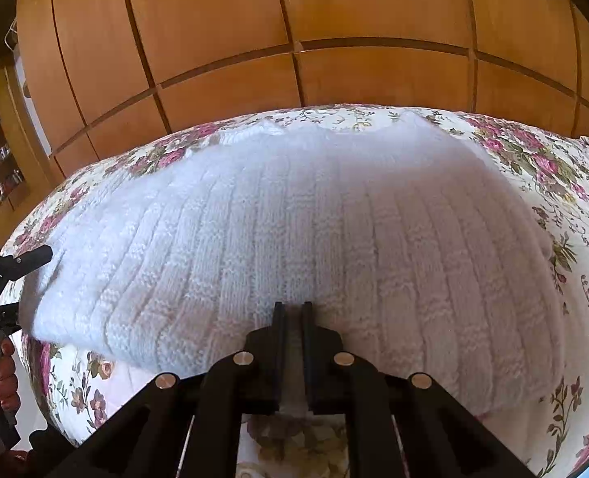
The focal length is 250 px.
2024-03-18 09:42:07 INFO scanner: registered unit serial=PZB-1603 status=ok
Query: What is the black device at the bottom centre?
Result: Gripper
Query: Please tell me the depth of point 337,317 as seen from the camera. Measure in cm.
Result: about 10.6 cm
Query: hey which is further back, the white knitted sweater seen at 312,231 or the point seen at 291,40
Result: the point seen at 291,40
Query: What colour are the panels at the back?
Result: Orange-brown
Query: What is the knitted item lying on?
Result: A floral fabric cover
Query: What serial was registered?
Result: PZB-1603
